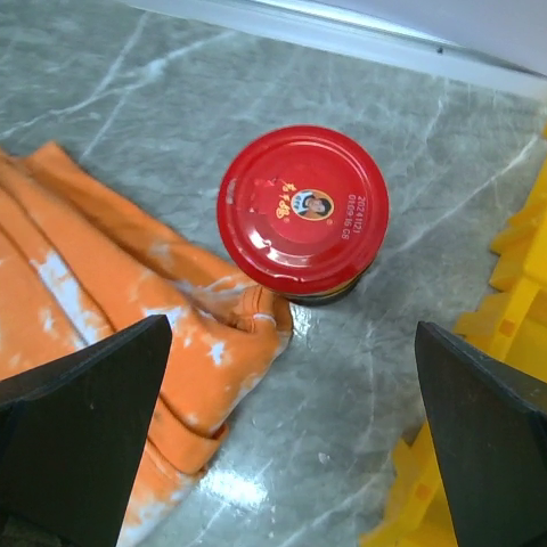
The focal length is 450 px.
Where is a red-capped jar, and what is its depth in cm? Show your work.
Pixel: (302, 199)
Edge pixels: (228, 171), (379, 249)
Size in the image = √((379 - 228)² + (249 - 171)²) = 170 px
Real size ≈ 6.4 cm
Depth = focal length · real size / size in the image = 450 · 6.4 / 170 = 16.9 cm
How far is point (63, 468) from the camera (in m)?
0.087
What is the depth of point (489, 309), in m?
0.254
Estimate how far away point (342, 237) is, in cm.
16.4
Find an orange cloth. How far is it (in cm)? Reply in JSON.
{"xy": [58, 262], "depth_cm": 26.4}
